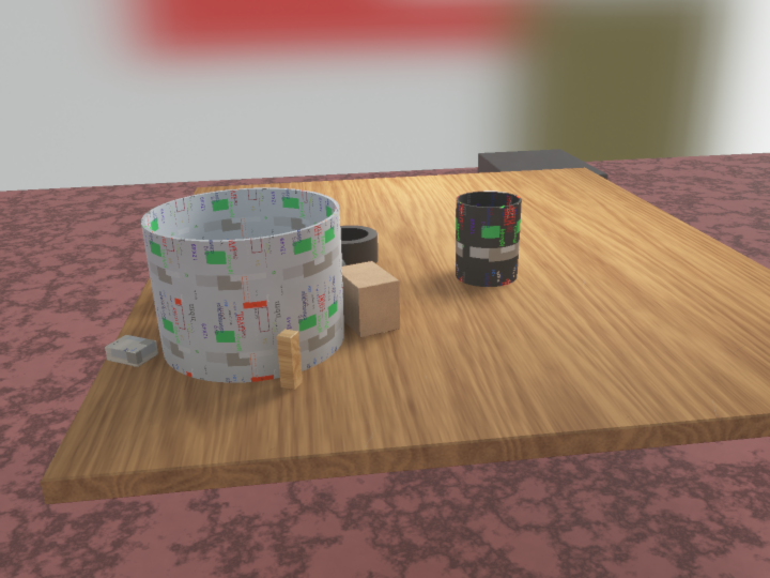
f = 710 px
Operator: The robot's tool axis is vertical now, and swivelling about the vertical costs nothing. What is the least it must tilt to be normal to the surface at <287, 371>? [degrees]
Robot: approximately 90°
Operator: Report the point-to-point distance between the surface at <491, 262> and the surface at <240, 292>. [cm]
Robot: approximately 44 centimetres
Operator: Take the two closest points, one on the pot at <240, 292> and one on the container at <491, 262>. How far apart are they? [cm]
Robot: approximately 23 centimetres
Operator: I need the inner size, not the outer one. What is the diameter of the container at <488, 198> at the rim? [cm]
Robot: approximately 10 centimetres
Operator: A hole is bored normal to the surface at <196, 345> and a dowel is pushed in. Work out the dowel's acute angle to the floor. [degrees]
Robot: approximately 1°
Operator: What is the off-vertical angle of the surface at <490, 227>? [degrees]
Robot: approximately 0°
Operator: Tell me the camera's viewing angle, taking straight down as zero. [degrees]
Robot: approximately 68°
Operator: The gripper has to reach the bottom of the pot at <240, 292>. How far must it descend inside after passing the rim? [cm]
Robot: approximately 17 centimetres
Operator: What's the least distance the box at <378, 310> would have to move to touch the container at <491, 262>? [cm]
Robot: approximately 17 centimetres
